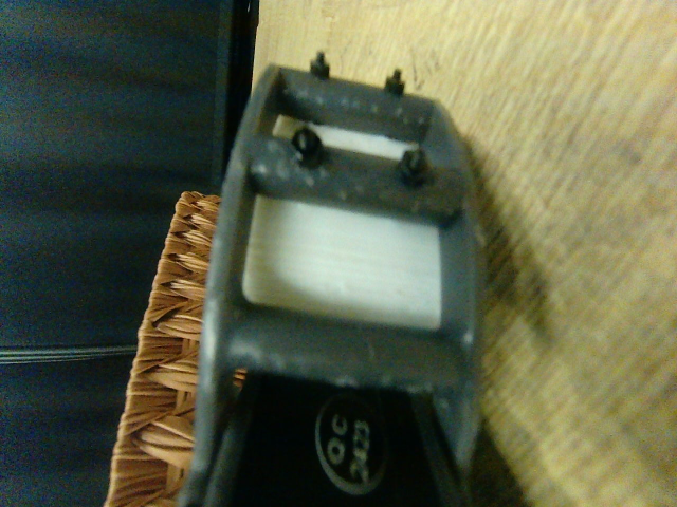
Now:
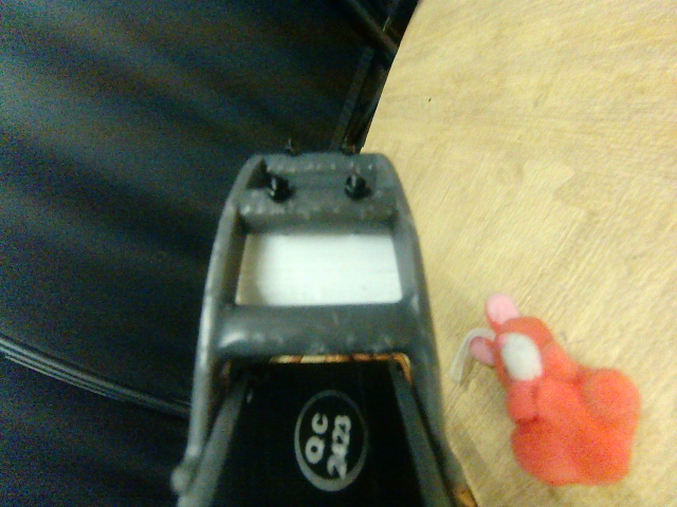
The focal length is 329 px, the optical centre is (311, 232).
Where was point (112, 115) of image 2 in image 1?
out of view
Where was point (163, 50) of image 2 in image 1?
out of view
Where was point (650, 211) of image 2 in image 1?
[344, 19]
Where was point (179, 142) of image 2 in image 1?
[56, 73]
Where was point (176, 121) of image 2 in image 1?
[44, 51]
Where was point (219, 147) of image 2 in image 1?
[100, 70]
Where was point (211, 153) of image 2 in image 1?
[93, 79]
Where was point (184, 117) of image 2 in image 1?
[51, 45]
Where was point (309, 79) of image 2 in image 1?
out of view
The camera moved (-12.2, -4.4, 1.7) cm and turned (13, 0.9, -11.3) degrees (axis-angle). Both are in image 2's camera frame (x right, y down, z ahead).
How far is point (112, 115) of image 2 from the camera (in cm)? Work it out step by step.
Same point in image 1: out of view, so can't triangulate
Depth by eye ≈ 46.0 cm
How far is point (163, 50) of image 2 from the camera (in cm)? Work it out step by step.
Same point in image 1: out of view, so can't triangulate
Depth by eye ≈ 45.1 cm
